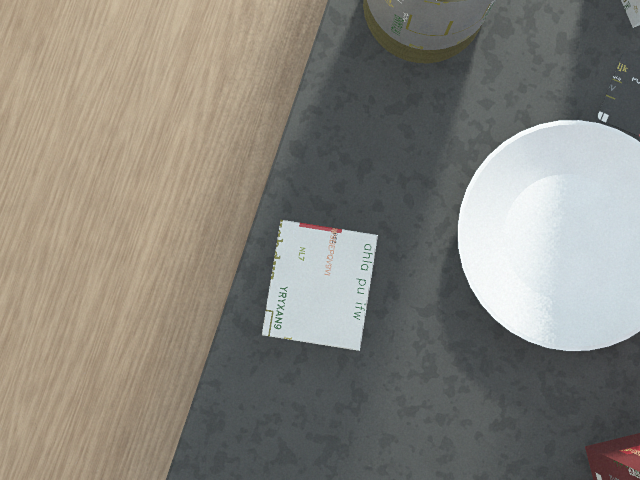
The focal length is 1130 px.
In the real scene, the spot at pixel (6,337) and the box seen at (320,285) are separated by 37.9 inches, point to point.
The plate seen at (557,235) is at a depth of 31.3 inches.
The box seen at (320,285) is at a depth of 30.2 inches.
